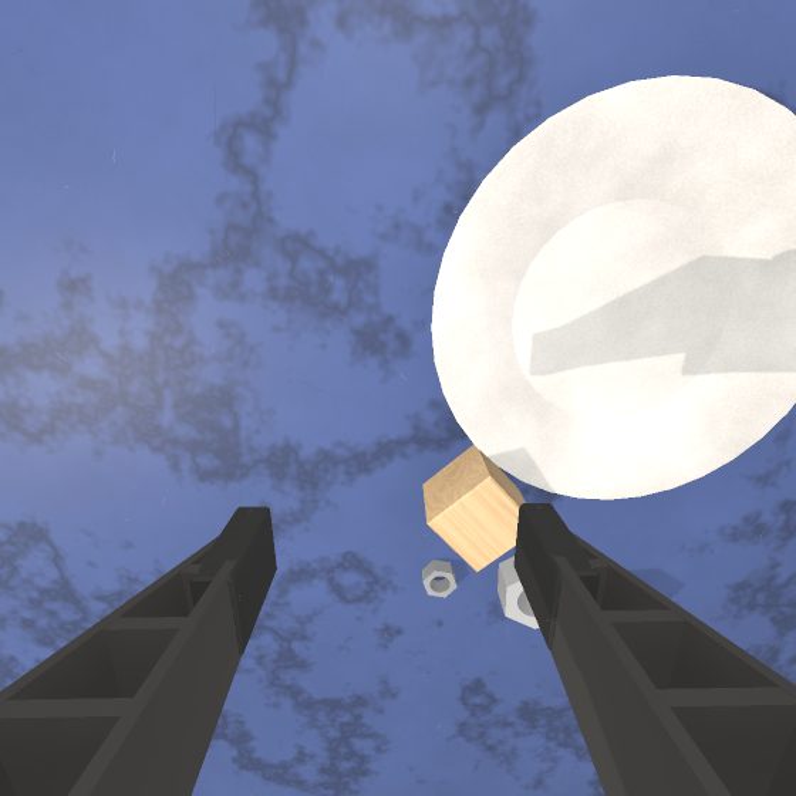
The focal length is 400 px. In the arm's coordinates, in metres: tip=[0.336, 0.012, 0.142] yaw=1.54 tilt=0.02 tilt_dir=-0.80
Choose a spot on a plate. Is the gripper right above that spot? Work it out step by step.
Plate: at (627, 290)
Where the gripper would land: (397, 397)
Offset right in the image ≈ 0.097 m
Offset up in the image ≈ 0.049 m
Image right, in the arm's axes = (cos(yaw), sin(yaw)) = (cos(1.54), sin(1.54)) = (0.031, 1.000)
Image up, in the arm's axes = (-sin(yaw), cos(yaw)) = (-1.000, 0.031)
Move = offset right × image right + offset up × image up = 0.097 × (0.031, 1.000) + 0.049 × (-1.000, 0.031) = (-0.046, 0.099) m
New position = tip + move = (0.336, 0.012) + (-0.046, 0.099) = (0.290, 0.111) m
Distance to move = √((-0.046)² + 0.099²) = 0.109 m
Lined up (within 0.02 m)? 0.109 ≥ 0.02, so no
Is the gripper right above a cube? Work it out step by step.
Cube: at (474, 508)
Where the gripper would land: (397, 397)
Offset right in the image ≈ 0.032 m
Offset up in the image ≈ -0.037 m
Image right, in the arm's axes = (cos(yaw), sin(yaw)) = (cos(1.54), sin(1.54)) = (0.031, 1.000)
Image up, in the arm's axes = (-sin(yaw), cos(yaw)) = (-1.000, 0.031)
Move = offset right × image right + offset up × image up = 0.032 × (0.031, 1.000) + (-0.037) × (-1.000, 0.031) = (0.038, 0.031) m
New position = tip + move = (0.336, 0.012) + (0.038, 0.031) = (0.374, 0.043) m
Distance to move = √(0.038² + 0.031²) = 0.049 m
Lined up (within 0.02 m)? 0.049 ≥ 0.02, so no
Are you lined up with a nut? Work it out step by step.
Nut: at (439, 584)
Where the gripper would land: (397, 397)
Offset right in the image ≈ 0.022 m
Offset up in the image ≈ -0.105 m
Image right, in the arm's axes = (cos(yaw), sin(yaw)) = (cos(1.54), sin(1.54)) = (0.031, 1.000)
Image up, in the arm's axes = (-sin(yaw), cos(yaw)) = (-1.000, 0.031)
Move = offset right × image right + offset up × image up = 0.022 × (0.031, 1.000) + (-0.105) × (-1.000, 0.031) = (0.106, 0.019) m
New position = tip + move = (0.336, 0.012) + (0.106, 0.019) = (0.442, 0.031) m
Distance to move = √(0.106² + 0.019²) = 0.108 m
Lined up (within 0.02 m)? 0.108 ≥ 0.02, so no
